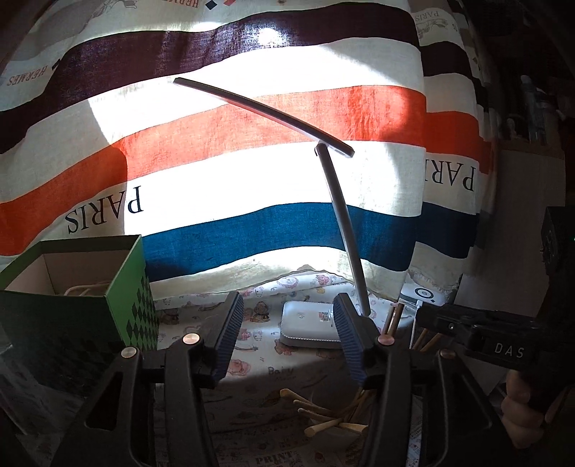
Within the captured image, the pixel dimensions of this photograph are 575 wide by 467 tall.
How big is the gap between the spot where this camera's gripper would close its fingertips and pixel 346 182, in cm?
15.7

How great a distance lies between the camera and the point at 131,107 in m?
0.167

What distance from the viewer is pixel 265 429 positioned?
243mm

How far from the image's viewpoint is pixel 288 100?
223 mm

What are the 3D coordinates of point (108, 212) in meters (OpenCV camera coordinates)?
(-0.230, -0.035, 0.216)

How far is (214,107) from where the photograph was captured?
0.733 ft

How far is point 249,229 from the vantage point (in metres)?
0.281

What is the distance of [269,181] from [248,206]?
0.041m

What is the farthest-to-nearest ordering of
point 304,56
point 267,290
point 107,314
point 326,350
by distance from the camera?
point 267,290 → point 326,350 → point 304,56 → point 107,314

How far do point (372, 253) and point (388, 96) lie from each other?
0.590 ft

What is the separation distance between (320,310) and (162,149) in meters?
0.306

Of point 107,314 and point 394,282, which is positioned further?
point 394,282

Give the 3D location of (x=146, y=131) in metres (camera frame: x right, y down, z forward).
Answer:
(-0.175, -0.136, 0.211)

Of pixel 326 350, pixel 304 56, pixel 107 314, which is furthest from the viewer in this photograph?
pixel 326 350

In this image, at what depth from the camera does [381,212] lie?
0.226 m

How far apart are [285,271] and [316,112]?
0.724 ft

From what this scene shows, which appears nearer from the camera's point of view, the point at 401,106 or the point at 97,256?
the point at 401,106

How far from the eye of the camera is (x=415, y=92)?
16.7cm

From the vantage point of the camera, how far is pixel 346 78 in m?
0.189

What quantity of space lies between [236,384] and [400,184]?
10.94 inches

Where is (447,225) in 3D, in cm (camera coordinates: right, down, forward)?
(22.7, -2.1, 25.1)

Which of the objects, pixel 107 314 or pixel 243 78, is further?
pixel 243 78

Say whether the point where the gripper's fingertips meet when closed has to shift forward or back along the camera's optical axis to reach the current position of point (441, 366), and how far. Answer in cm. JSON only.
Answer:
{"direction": "back", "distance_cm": 7.5}

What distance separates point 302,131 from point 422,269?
27.7 centimetres

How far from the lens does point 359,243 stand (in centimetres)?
25.9

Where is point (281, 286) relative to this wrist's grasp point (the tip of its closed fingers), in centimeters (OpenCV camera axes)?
(-0.6, 3.6, 20.2)

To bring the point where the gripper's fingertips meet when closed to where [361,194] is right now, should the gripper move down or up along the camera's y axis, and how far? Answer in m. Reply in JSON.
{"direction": "up", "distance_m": 0.086}
